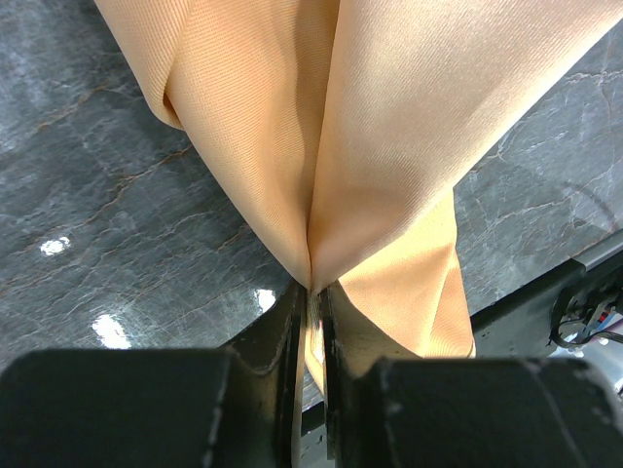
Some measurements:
Prompt: How far must you still advance to be level with the cloth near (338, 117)? (in inches) Use a full sentence.
Response: The remaining forward travel before the fingers are even with the cloth is 0.4 in.

Prompt: how much do we shift the wrist sideways to center the fingers on the cloth
(in inches) Use a full sentence.
Response: The arm's lateral step to align the jaws with the cloth is 0.3 in to the right.

